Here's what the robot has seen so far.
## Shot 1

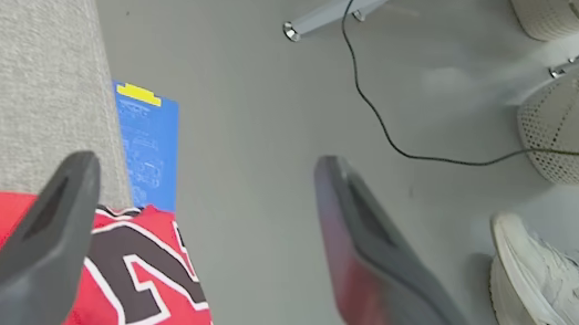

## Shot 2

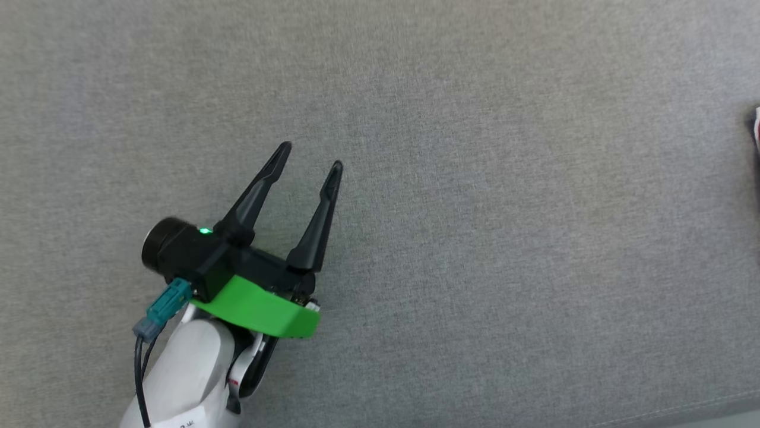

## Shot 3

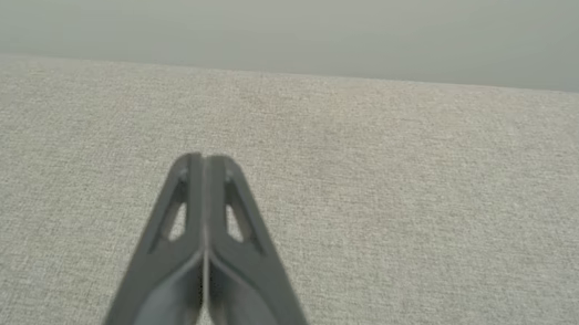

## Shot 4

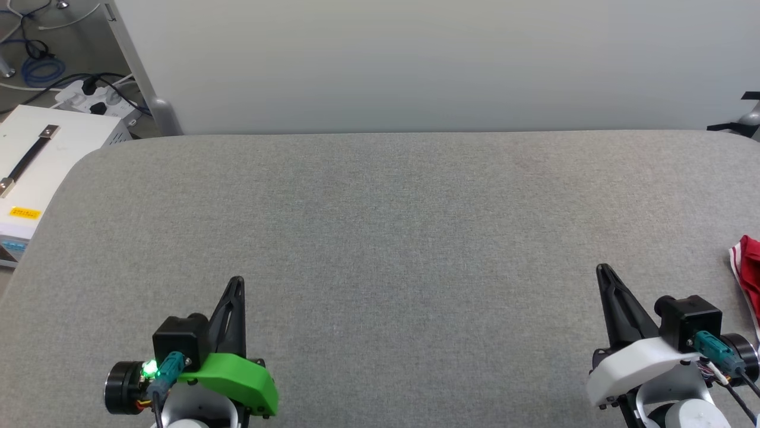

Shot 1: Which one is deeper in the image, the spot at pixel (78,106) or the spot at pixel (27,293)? the spot at pixel (78,106)
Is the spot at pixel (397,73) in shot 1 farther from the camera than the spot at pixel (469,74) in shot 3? yes
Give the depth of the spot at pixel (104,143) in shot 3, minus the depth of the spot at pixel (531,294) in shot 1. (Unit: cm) -72.3 cm
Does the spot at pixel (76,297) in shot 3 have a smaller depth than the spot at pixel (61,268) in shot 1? no
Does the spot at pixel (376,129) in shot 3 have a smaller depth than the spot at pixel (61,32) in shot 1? no
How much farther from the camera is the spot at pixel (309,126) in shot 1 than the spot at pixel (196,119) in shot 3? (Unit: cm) 62.5 cm
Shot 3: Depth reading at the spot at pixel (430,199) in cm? 33.4 cm
